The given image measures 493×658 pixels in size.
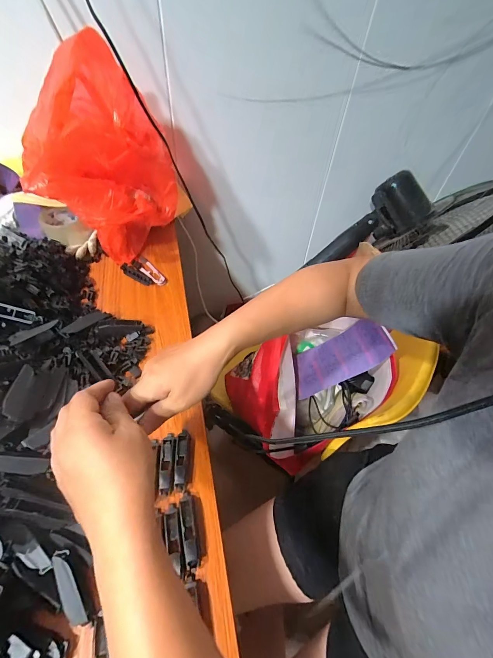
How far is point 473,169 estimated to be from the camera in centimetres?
102.5

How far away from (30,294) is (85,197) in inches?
7.11

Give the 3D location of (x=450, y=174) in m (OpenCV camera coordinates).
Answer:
(0.664, -0.501, 0.977)

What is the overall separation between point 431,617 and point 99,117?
0.634 metres

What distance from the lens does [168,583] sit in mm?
193

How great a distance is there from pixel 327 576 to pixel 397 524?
0.262 metres

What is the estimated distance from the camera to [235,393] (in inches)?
29.21

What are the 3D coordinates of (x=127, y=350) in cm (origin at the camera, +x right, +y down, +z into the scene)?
(-18.9, 3.4, 47.8)

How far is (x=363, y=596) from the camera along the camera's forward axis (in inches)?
13.33

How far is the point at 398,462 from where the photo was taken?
0.870ft

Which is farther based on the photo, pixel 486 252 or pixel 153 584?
pixel 486 252

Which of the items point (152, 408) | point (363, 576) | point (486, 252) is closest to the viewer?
point (486, 252)

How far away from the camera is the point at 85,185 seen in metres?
0.450

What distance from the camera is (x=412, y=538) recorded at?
8.89 inches

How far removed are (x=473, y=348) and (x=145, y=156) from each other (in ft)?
1.737

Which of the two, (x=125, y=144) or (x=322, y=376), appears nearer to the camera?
(x=125, y=144)

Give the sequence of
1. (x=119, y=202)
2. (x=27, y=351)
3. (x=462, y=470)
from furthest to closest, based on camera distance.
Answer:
(x=119, y=202)
(x=27, y=351)
(x=462, y=470)

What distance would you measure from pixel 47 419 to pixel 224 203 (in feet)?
2.452

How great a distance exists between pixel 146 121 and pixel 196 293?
54.4 centimetres

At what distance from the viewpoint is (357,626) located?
349 millimetres

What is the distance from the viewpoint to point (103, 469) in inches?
8.19

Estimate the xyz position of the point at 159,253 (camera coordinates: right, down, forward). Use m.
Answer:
(-0.181, -0.156, 0.623)

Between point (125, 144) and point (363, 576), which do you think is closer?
point (363, 576)
